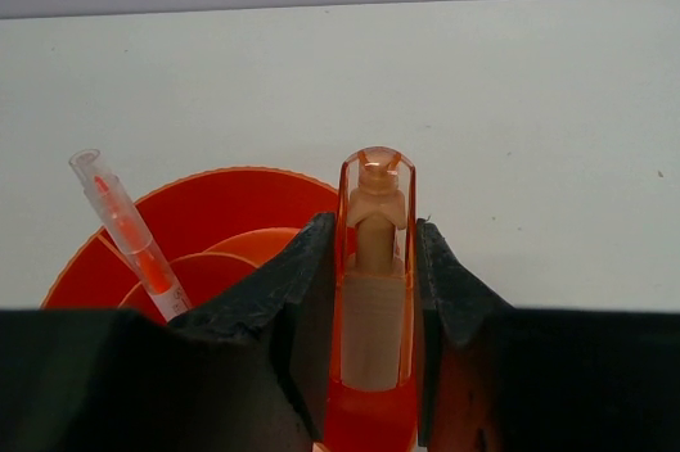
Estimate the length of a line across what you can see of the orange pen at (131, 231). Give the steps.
True span: about 1.0 cm
Edges: (115, 242), (145, 224)
Span in the image = sqrt((145 - 115)^2 + (242 - 224)^2) = 35 px
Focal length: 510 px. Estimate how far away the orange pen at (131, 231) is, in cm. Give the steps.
Depth = focal length * true span / span in the image = 510 * 1.0 / 35 = 14.6 cm
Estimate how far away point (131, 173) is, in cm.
31.7
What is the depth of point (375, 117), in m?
0.331
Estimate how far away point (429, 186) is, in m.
0.309
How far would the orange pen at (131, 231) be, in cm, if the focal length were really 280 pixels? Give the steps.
Depth = focal length * true span / span in the image = 280 * 1.0 / 35 = 8.0 cm
